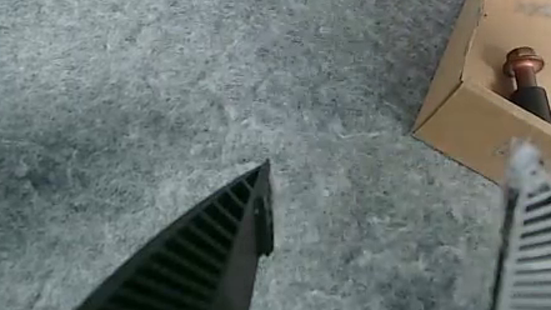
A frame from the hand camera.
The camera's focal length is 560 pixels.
Question: In a per-half count of items, which half's total, left or right, does the copper bolt seen at column 524, row 64 not add to?
Answer: left

Question: If you stood where the camera is, facing the same way, which way, left or right, would you turn your head to look straight at the copper bolt seen at column 524, row 64?
Answer: right

